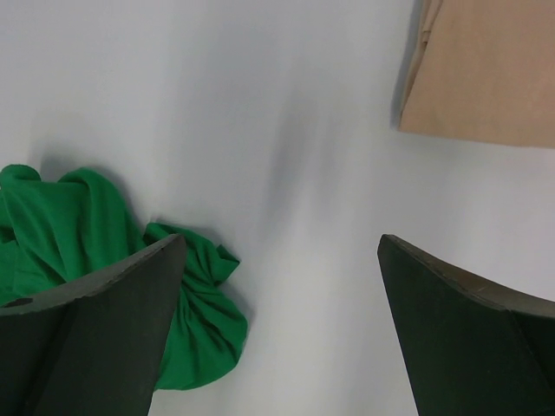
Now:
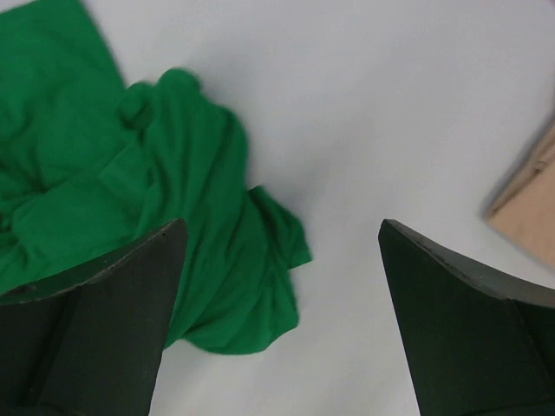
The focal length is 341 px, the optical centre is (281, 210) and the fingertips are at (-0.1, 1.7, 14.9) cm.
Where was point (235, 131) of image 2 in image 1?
[91, 191]
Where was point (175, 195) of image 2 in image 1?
[63, 277]
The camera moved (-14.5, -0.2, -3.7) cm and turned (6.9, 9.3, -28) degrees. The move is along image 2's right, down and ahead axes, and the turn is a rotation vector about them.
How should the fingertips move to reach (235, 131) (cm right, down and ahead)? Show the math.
Match in image 1: (91, 191)
Lens distortion: small
Without the rotation = (91, 191) rotated by (-6.9, -9.3, 28) degrees = (42, 122)
Parallax in x = 42 - 235 = -193 px
Pixels from centre = 42 - 281 = -239 px
Depth = (focal length × move right - pixels from centre × move ahead) / parallax = (341 × (-14.5) - (-239) × (-3.7)) / (-193) = (-4944.5 - 884.3) / (-193) = -5828.8 / (-193) = 30.2 cm
Right of the camera = (x - centre x) × depth / focal length = (235 - 281) × 30.2 / 341 = -4.1 cm
Down from the camera = (y - centre y) × depth / focal length = (131 - 210) × 30.2 / 341 = -7.0 cm
Offset = (right, down, depth) - fingertips = (-4.1, -7.0, 30.2) - (-0.1, 1.7, 14.9) = (-4.0, -8.7, 15.3) cm
Between the fingers? no
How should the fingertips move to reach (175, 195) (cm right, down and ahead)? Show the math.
Match in image 1: (63, 277)
Lens distortion: small
Without the rotation = (63, 277) rotated by (-6.9, -9.3, 28) degrees = (-45, 188)
Parallax in x = -45 - 175 = -220 px
Pixels from centre = -45 - 281 = -326 px
Depth = (focal length × move right - pixels from centre × move ahead) / parallax = (341 × (-14.5) - (-326) × (-3.7)) / (-220) = (-4944.5 - 1206.2) / (-220) = -6150.7 / (-220) = 28.0 cm
Right of the camera = (x - centre x) × depth / focal length = (175 - 281) × 28.0 / 341 = -8.7 cm
Down from the camera = (y - centre y) × depth / focal length = (195 - 210) × 28.0 / 341 = -1.2 cm
Offset = (right, down, depth) - fingertips = (-8.7, -1.2, 28.0) - (-0.1, 1.7, 14.9) = (-8.6, -2.9, 13.1) cm
Between the fingers? no
